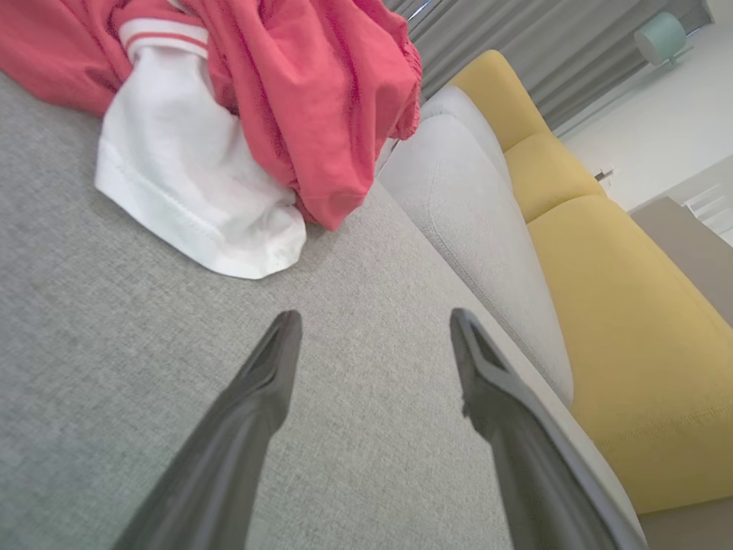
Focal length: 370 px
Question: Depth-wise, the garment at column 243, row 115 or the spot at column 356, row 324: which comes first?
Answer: the garment at column 243, row 115

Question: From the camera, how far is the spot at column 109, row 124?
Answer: approx. 14.8 centimeters

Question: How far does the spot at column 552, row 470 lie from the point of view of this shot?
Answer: approx. 5.9 centimeters

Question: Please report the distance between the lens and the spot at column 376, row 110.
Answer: approx. 19.9 centimeters

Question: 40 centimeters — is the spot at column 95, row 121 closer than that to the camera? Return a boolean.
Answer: true

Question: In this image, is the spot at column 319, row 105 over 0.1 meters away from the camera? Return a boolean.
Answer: true

